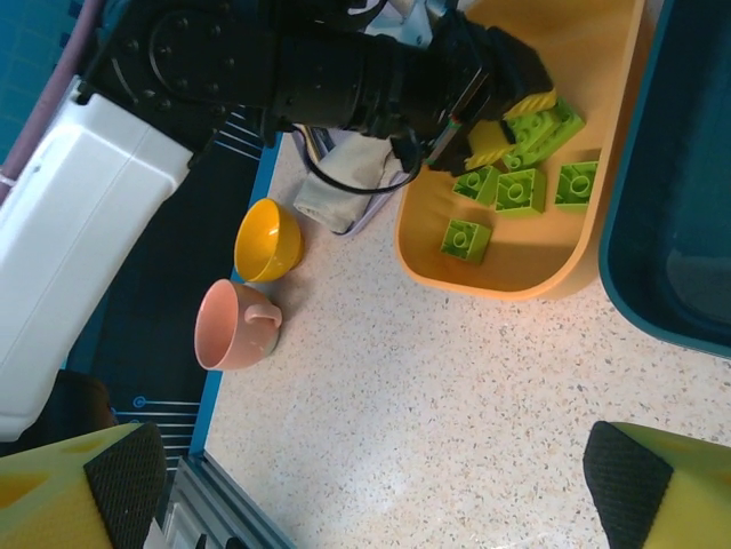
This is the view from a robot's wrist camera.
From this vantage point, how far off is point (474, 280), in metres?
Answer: 0.380 m.
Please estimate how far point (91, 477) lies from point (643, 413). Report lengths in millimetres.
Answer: 304 mm.
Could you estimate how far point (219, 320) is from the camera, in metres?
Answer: 0.610 m.
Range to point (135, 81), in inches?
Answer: 7.6 in.
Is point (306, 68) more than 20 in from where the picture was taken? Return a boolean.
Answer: False
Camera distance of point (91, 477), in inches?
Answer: 2.8 in.
